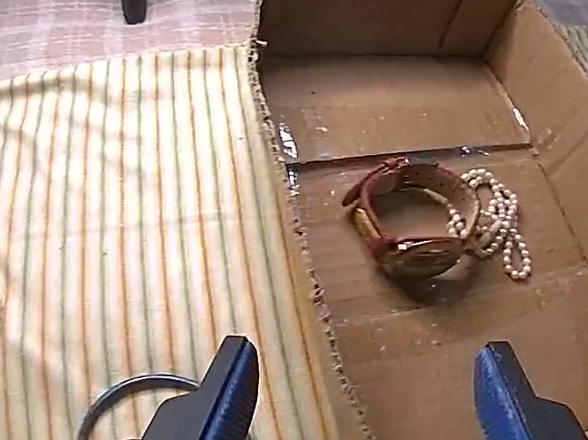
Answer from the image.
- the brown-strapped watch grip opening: 2 inches
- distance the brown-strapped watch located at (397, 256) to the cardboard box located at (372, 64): 5 inches
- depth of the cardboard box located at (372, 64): 13 inches
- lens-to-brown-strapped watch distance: 9 inches
